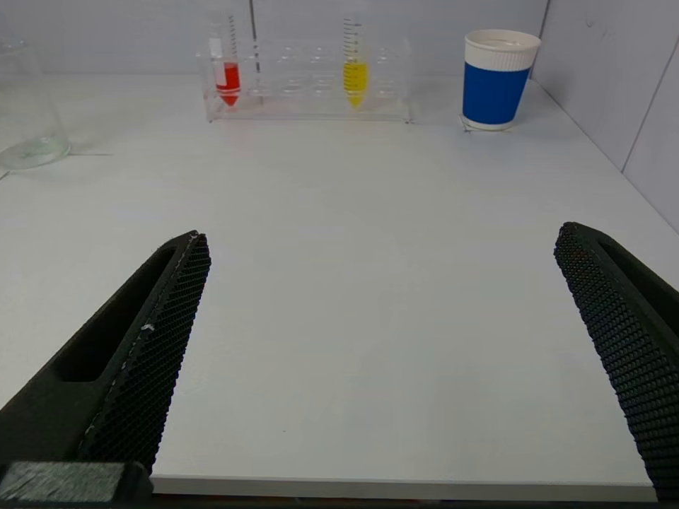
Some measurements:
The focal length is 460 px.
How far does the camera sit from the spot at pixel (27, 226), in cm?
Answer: Approx. 38 centimetres.
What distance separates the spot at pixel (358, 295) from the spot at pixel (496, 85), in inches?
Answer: Approx. 12 inches.
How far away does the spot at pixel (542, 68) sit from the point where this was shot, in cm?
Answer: Approx. 63 centimetres.
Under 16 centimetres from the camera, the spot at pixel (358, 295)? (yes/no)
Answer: No.
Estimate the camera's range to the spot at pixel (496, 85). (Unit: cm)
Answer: Approx. 48 centimetres.
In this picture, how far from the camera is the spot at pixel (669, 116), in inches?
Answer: Approx. 15 inches.
